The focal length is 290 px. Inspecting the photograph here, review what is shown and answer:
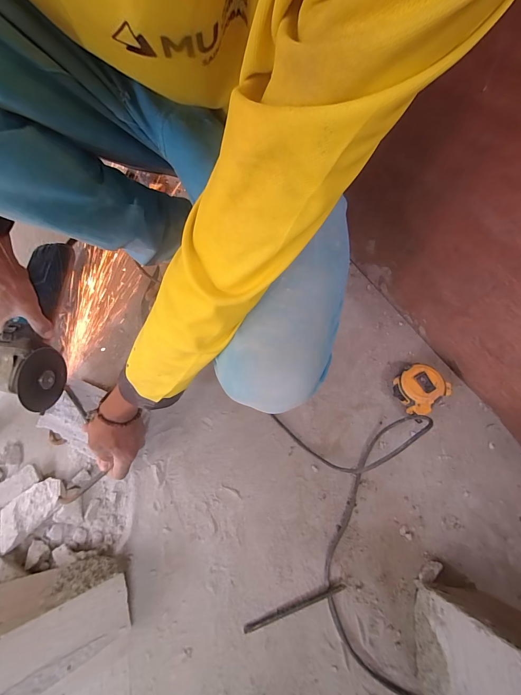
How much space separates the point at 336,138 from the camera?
147 mm

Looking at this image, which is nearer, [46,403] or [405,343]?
[46,403]

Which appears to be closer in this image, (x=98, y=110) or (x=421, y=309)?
(x=98, y=110)

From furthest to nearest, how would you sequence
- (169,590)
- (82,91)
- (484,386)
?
(484,386) → (169,590) → (82,91)

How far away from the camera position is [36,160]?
0.807ft

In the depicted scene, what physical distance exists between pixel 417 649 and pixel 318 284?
50.8 cm

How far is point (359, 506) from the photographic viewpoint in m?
0.47

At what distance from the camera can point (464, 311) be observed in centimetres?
48.0

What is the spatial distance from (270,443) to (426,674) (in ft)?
1.12

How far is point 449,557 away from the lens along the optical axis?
443mm

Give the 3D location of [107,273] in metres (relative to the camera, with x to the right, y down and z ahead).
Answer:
(-0.304, -0.146, 0.581)

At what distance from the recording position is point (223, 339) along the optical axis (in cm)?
26.4

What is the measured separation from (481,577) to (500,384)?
0.955ft

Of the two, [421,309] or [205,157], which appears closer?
[205,157]

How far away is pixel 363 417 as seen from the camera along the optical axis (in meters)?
0.51

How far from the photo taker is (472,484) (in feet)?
1.54

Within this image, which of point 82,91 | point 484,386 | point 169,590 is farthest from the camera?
point 484,386

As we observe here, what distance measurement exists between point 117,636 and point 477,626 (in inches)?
16.33

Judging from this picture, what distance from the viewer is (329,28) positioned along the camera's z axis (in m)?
0.12

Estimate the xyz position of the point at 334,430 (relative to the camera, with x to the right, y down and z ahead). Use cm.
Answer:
(12.8, 14.2, 50.4)

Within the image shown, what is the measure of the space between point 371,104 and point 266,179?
61 mm

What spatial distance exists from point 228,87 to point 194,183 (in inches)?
3.35

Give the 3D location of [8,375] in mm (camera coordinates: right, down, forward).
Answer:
(-373, 42, 434)
